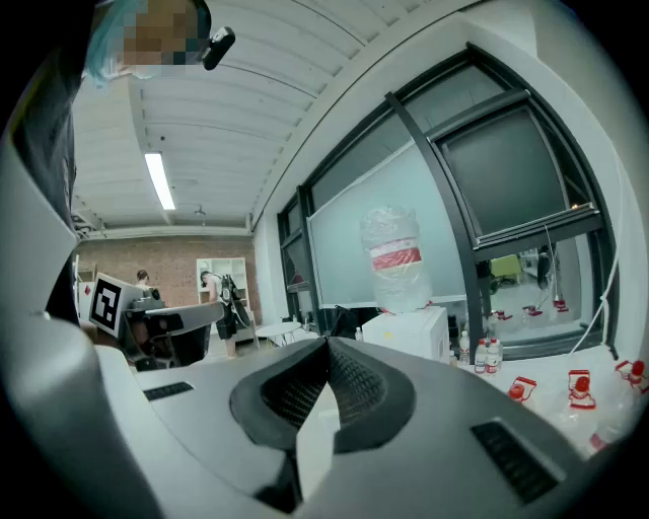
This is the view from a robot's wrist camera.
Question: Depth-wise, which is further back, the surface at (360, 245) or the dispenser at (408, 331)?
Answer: The surface at (360, 245) is further.

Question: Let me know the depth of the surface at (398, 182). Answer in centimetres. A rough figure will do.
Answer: The depth is 120 centimetres.

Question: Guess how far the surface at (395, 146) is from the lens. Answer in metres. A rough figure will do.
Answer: Depth: 1.24 metres.

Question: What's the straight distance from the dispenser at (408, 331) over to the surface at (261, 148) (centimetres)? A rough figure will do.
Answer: Somewhere around 266 centimetres.

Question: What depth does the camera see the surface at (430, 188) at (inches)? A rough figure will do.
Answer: Close to 39 inches.

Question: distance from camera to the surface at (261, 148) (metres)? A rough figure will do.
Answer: Somewhere near 1.84 metres.

